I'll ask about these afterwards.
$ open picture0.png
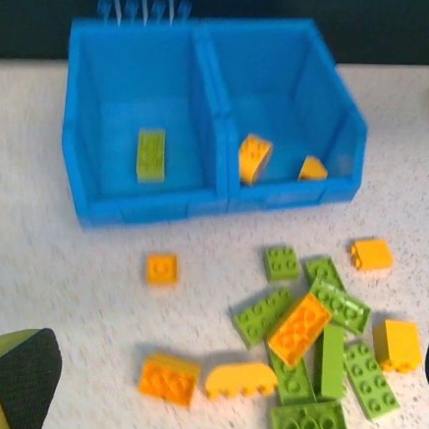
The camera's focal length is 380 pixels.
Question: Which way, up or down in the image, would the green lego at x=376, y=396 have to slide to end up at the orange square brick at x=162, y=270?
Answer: up

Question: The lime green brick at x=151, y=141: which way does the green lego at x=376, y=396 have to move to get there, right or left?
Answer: left

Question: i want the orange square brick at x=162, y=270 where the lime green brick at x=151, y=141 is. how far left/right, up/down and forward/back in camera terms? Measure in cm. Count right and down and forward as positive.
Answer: [-2.8, -14.7, +7.2]

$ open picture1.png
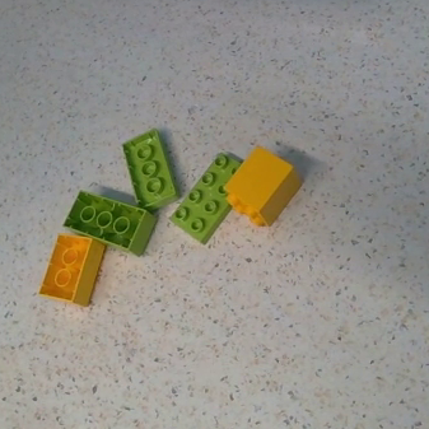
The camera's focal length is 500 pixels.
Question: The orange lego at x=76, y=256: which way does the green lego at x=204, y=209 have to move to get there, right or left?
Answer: left

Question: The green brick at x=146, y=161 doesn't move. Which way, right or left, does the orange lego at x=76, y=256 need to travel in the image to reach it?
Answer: right

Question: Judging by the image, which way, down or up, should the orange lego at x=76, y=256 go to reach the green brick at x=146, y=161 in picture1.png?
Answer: up

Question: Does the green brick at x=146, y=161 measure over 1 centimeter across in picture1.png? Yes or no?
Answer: Yes.

